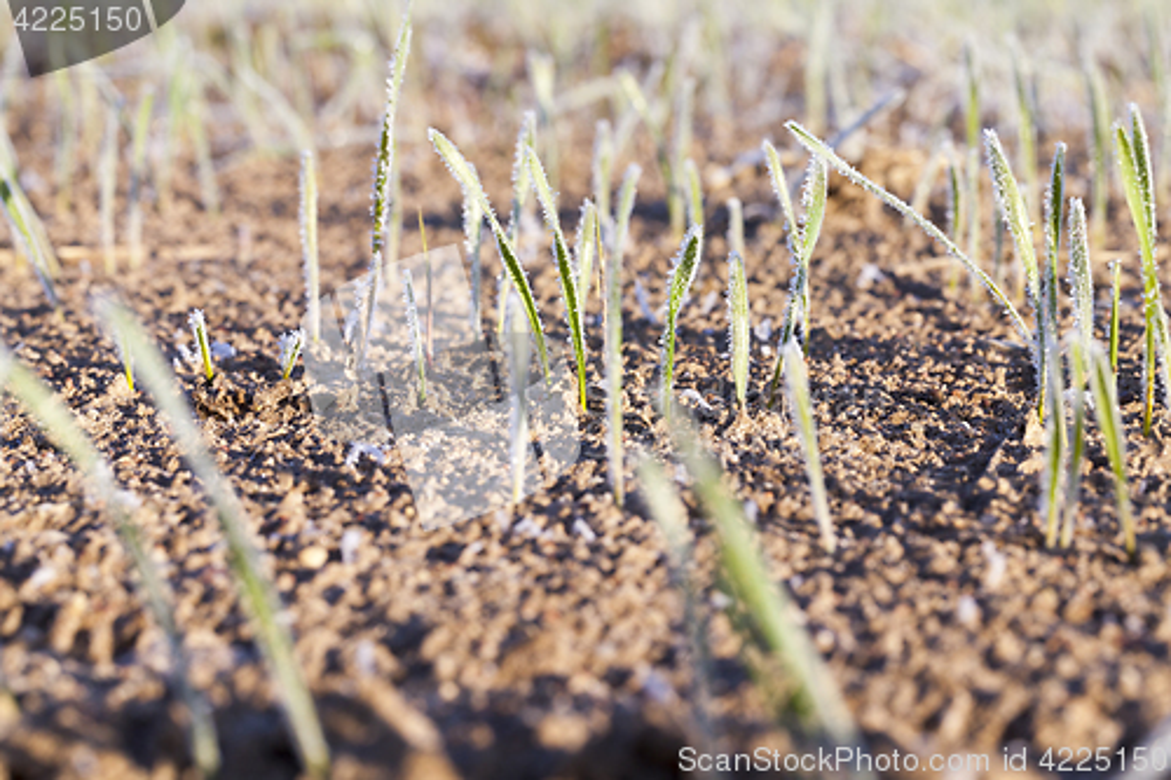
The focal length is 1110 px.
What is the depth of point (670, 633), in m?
0.202
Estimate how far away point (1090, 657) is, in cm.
19.4
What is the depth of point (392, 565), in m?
0.223
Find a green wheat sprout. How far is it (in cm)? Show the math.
Pixel: (233, 535)
Edge pixels: (106, 300), (326, 774)
Apparent size = sqrt((326 - 106)**2 + (774 - 300)**2) = 523 px
Real size ~ 8.0 cm
Distance from the camera = focal length * real size / apparent size = 1110 * 8.0 / 523 = 17.0 cm
